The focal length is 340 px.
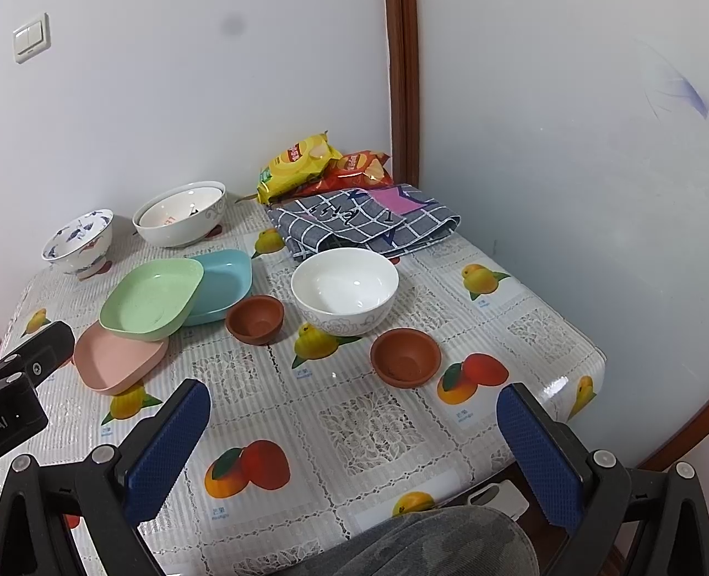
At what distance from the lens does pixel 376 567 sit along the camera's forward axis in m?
0.170

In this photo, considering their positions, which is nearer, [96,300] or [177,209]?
[96,300]

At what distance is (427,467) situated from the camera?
0.265 m

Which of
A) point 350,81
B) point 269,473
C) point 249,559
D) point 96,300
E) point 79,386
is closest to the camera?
point 249,559

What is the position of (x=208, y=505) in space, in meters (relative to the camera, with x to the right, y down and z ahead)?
(-0.130, 0.194, 0.238)

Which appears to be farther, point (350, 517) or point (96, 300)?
point (96, 300)

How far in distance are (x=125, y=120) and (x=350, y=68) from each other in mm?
506

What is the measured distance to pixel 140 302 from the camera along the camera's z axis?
401 mm

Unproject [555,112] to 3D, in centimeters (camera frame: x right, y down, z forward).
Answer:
(31.1, -27.1, 40.7)

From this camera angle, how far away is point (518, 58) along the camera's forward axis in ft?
1.377

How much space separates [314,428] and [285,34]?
28.35 inches

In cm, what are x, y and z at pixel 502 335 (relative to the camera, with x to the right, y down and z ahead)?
(17.9, 5.7, 38.0)

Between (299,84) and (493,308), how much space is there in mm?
598

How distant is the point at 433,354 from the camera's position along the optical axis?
1.114ft

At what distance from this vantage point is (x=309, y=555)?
0.207 metres

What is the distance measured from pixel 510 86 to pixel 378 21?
372 mm

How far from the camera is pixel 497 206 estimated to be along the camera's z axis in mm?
615

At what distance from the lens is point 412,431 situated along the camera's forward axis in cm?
29.6

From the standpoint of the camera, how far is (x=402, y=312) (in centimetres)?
41.8

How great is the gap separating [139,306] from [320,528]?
35.6 centimetres

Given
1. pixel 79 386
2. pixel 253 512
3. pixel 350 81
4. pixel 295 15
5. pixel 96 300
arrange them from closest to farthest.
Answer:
pixel 253 512
pixel 79 386
pixel 96 300
pixel 295 15
pixel 350 81

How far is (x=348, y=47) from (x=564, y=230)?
59.0 centimetres

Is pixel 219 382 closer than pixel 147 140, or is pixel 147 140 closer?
pixel 219 382
